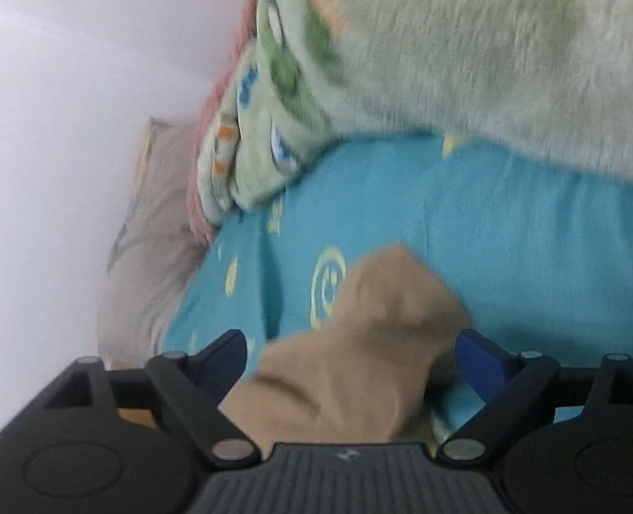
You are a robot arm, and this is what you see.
Query: Is pixel (367, 212) out past 6 in from the camera?
Result: yes
Query: is pixel (91, 130) further away than 63 in from cam
Result: no
Query: How much distance separates the camera from pixel (77, 398)? Reply in plain English.
Result: The image puts pixel (77, 398) at a depth of 3.1 in.
Query: How far is pixel (139, 61) from me, looking through this camera? Reply in plain English.
Result: The z-distance from the camera to pixel (139, 61) is 42.1 in.
Query: Pixel (43, 60) and pixel (279, 202): which of them is farther from the lens? Reply in plain English.
Result: In terms of distance to the camera, between pixel (43, 60) and pixel (279, 202) the larger belongs to pixel (43, 60).
Query: What's the camera depth reading for pixel (290, 73)? Reply in plain English.
Result: Seen from the camera, pixel (290, 73) lies at a depth of 12.0 in.
